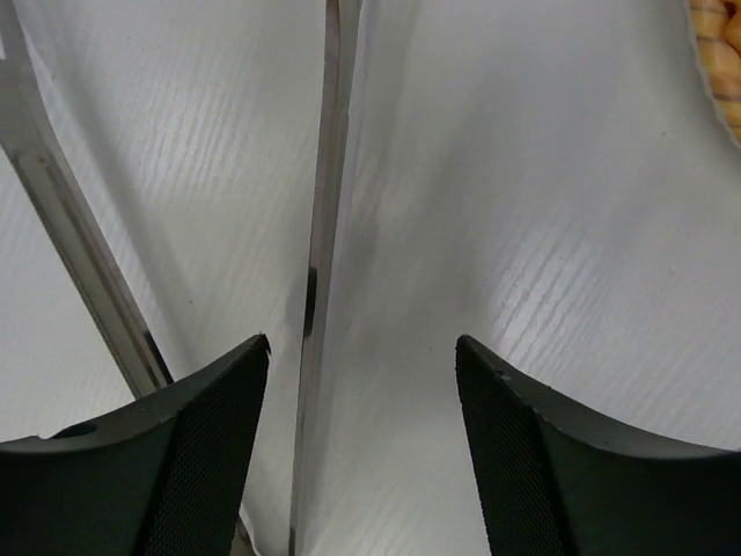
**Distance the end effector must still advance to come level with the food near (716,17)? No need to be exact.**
Around 4 centimeters to go.

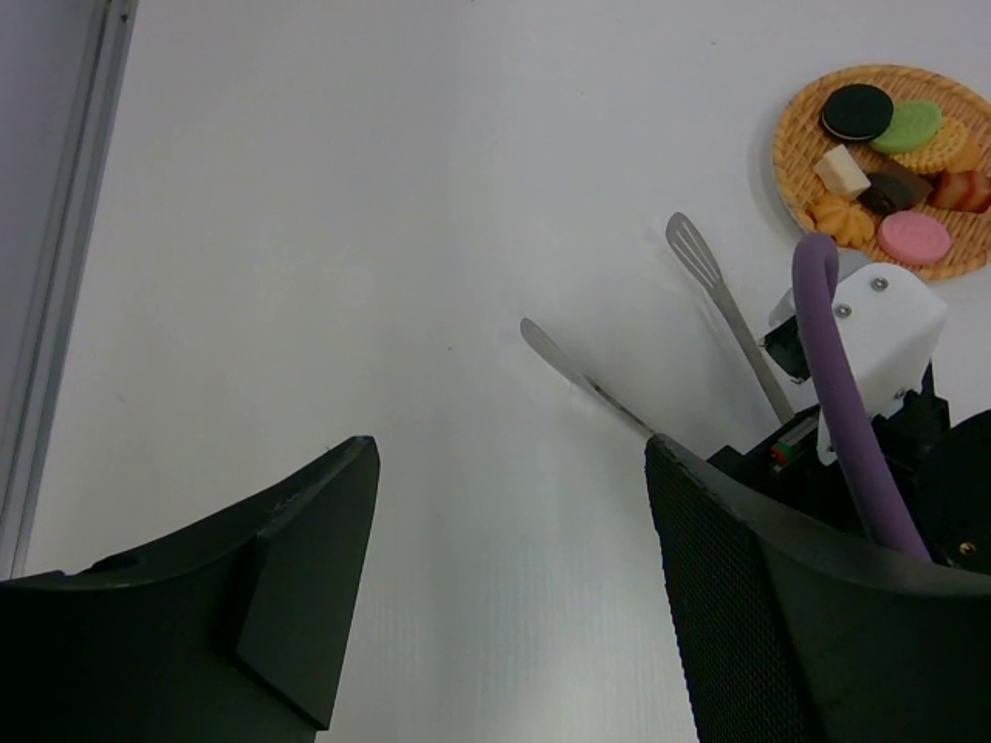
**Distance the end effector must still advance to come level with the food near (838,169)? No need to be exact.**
Around 29 centimeters to go.

